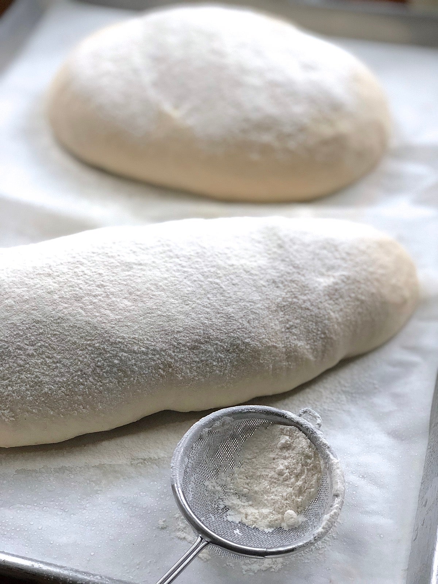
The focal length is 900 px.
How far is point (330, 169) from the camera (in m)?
0.56
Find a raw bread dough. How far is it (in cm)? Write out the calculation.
Location: (219, 106)
Edges: (51, 87), (388, 124)
Span in pixels = √((388 − 51)² + (124 − 87)²) = 339 px
Real span ≈ 21.5 cm
Depth = focal length × real span / span in pixels = 900 × 21.5 / 339 = 57.1 cm
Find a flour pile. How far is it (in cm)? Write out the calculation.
Location: (271, 479)
Edges: (236, 521), (307, 438)
Span in pixels = √((307 − 236)² + (521 − 438)²) = 109 px
Real span ≈ 4.8 cm
Depth = focal length × real span / span in pixels = 900 × 4.8 / 109 = 39.6 cm
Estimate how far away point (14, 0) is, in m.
0.71
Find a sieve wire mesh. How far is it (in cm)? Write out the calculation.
Location: (222, 461)
Edges: (191, 445), (302, 540)
Span in pixels = √((302 − 191)² + (540 − 445)²) = 146 px
Real span ≈ 6.2 cm
Depth = focal length × real span / span in pixels = 900 × 6.2 / 146 = 38.2 cm
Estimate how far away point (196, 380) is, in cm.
42.1
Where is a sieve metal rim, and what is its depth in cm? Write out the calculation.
Location: (272, 417)
Edges: (171, 463), (343, 490)
Span in pixels = √((343 − 171)² + (490 − 463)²) = 174 px
Real span ≈ 7.4 cm
Depth = focal length × real span / span in pixels = 900 × 7.4 / 174 = 38.3 cm
